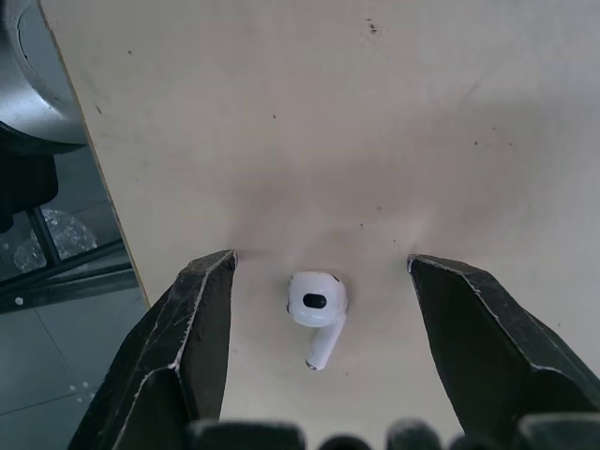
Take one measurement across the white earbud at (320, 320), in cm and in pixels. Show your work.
Physical size ≈ 1.5 cm
Edge pixels: (294, 320), (345, 320)
Size in the image = 345 - 294 = 51 px
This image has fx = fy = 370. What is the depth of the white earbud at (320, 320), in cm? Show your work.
Depth = focal length * physical size / size in the image = 370 * 1.5 / 51 = 10.9 cm
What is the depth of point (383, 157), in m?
0.096
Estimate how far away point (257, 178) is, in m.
0.099
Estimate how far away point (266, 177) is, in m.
0.099
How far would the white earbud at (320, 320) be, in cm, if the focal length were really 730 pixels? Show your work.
Depth = focal length * physical size / size in the image = 730 * 1.5 / 51 = 21.5 cm
